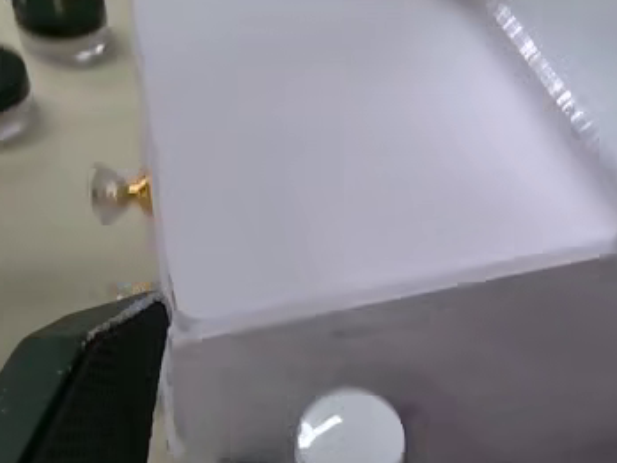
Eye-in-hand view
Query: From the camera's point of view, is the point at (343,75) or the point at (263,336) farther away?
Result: point at (343,75)
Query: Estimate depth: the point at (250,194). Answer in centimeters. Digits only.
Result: 18.7
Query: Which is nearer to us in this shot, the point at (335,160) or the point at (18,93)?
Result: point at (335,160)
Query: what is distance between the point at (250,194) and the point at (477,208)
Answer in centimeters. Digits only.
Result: 6.1
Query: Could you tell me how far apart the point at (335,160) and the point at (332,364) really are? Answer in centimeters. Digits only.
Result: 6.1
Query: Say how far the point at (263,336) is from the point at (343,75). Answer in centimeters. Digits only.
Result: 10.8
